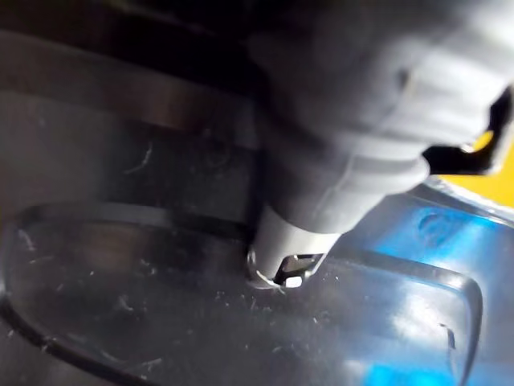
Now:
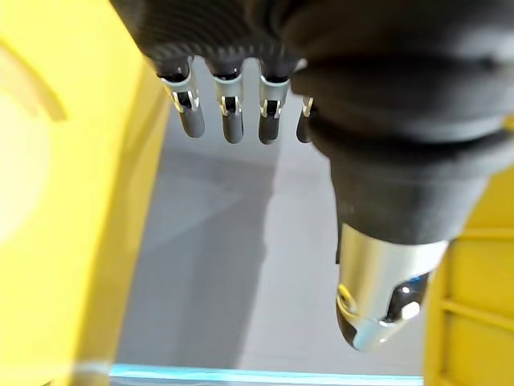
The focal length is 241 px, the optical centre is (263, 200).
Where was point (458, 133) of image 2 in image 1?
moved
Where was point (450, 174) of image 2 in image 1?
moved
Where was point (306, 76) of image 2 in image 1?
on the gripper
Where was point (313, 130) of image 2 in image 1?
on the gripper
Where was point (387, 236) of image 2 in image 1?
on the gripper
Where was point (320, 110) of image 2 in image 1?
on the gripper
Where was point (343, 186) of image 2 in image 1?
on the gripper
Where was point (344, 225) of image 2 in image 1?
on the gripper
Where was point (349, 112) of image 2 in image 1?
on the gripper
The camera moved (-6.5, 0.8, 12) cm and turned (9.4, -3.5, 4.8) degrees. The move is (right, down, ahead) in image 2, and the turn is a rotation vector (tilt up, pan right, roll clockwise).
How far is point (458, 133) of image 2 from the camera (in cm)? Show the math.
Match in image 1: it moved, so can't triangulate
Depth ≈ 5.6 cm
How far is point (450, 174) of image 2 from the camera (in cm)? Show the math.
Match in image 1: it moved, so can't triangulate
Depth ≈ 6.2 cm
